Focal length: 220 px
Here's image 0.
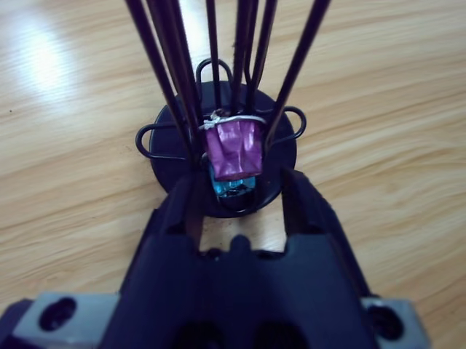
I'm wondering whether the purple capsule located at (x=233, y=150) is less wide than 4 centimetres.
Yes.
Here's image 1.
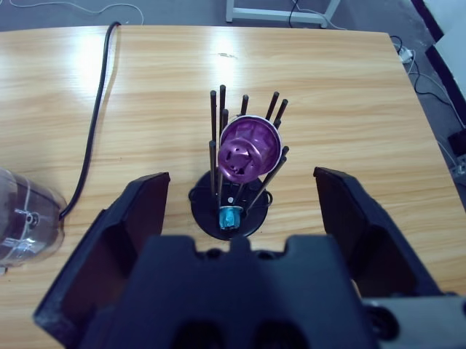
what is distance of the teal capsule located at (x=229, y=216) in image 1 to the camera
24 centimetres, roughly.
